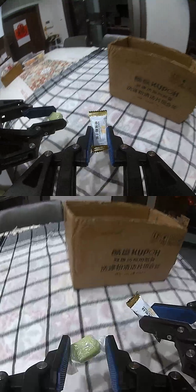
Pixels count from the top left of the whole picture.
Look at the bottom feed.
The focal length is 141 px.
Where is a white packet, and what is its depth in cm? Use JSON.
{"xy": [139, 306], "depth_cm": 14.2}
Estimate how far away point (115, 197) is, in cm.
261.4
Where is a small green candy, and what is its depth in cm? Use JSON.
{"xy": [85, 351], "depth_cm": 11.1}
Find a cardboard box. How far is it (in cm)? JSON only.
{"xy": [121, 244], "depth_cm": 21.5}
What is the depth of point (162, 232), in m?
0.201
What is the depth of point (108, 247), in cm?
21.6
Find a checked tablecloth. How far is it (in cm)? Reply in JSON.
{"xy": [21, 295], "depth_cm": 27.9}
